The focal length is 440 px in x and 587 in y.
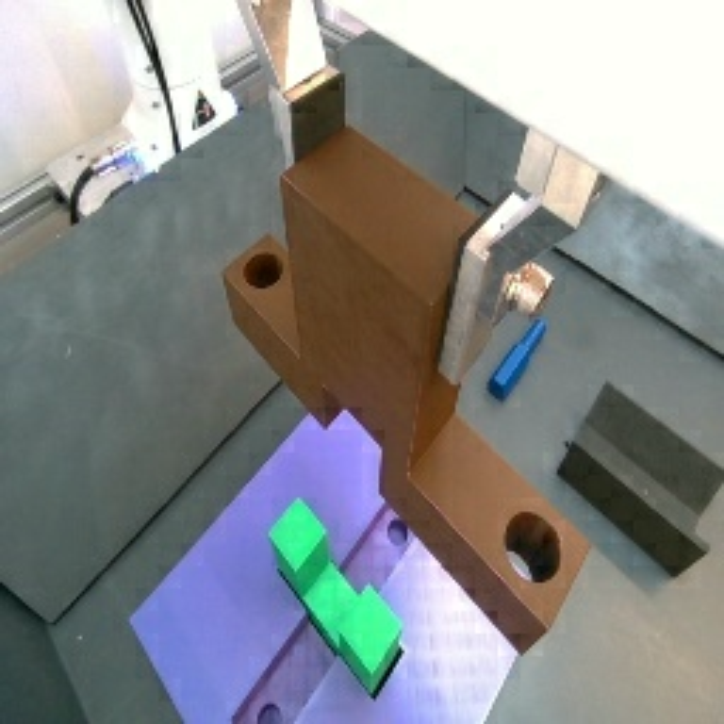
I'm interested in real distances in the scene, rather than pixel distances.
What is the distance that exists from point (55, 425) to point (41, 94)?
0.584m

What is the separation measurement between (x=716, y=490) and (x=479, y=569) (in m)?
0.377

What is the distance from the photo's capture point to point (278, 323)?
0.222 meters

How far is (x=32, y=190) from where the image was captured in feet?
2.338

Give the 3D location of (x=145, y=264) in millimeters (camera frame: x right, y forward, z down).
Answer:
(-195, 414, -71)

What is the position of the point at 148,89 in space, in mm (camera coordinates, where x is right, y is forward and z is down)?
(-242, 517, -244)

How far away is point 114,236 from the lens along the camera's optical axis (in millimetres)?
396

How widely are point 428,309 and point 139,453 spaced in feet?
1.224

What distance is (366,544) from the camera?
383 millimetres

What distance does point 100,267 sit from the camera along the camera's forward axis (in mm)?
390

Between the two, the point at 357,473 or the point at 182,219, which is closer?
the point at 357,473

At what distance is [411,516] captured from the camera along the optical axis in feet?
0.650

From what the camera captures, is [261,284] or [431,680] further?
[431,680]

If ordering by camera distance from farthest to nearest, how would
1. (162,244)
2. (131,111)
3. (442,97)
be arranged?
(442,97), (131,111), (162,244)

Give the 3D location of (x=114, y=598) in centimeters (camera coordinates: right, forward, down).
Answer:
(-21.6, 39.7, 15.8)

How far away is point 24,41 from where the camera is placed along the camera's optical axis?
27.04 inches

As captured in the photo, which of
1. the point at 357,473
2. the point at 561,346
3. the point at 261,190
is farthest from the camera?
the point at 561,346

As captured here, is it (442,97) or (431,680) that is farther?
(442,97)

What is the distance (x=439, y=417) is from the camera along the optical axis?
0.182m

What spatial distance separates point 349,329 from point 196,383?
1.062 ft

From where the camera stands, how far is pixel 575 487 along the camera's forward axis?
1.436 ft

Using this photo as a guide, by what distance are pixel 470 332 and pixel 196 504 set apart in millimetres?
380
